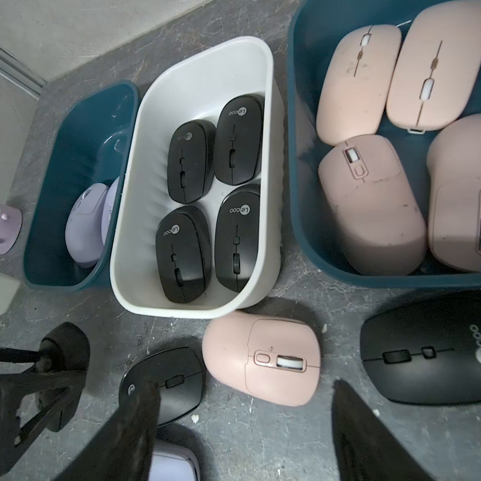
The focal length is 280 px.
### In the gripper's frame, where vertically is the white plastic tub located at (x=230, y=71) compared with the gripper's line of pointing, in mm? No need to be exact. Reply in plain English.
Approximately 99mm up.

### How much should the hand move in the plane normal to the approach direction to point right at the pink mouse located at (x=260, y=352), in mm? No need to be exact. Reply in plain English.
You'd move 9mm right and 81mm down.

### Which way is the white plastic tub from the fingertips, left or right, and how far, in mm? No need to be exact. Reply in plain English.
Approximately 20mm left.

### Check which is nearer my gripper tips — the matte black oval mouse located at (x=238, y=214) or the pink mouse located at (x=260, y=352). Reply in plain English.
Closer one's the pink mouse.

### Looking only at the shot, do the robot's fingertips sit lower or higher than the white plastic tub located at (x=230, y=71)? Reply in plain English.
In the shot, the robot's fingertips appear lower than the white plastic tub located at (x=230, y=71).

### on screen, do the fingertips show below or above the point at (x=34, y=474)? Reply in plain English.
In the frame, the fingertips are above the point at (x=34, y=474).

